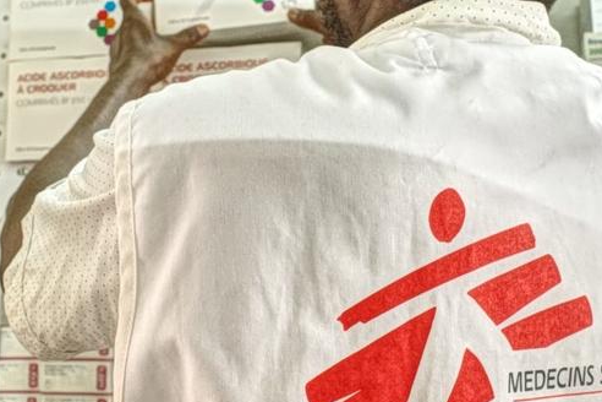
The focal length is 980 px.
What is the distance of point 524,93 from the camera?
2.55 ft

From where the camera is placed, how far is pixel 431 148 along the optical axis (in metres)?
0.74

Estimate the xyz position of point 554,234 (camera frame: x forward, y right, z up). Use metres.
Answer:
(0.75, 0.19, -0.03)

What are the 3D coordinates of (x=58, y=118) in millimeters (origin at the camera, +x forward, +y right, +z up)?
(1627, -407, 138)

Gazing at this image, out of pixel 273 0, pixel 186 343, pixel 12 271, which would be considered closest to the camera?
pixel 186 343

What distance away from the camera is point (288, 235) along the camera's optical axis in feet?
2.38

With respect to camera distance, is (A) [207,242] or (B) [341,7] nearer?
(A) [207,242]

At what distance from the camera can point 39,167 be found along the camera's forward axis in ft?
3.83

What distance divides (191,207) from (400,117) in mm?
172

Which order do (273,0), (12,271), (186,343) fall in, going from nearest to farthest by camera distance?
(186,343), (12,271), (273,0)

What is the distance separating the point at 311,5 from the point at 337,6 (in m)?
0.62

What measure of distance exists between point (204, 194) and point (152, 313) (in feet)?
0.32

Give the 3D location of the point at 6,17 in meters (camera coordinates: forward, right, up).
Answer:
(1.71, -0.52, 0.32)

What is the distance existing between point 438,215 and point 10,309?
1.30ft

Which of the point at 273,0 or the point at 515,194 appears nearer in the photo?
the point at 515,194

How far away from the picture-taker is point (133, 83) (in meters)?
1.45

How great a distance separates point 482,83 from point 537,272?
0.50 ft

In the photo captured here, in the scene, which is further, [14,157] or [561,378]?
[14,157]

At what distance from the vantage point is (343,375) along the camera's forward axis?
715mm

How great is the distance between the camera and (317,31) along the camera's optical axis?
153 centimetres

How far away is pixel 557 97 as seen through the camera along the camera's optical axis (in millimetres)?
783

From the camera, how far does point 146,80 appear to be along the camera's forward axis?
148 centimetres

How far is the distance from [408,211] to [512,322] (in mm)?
113
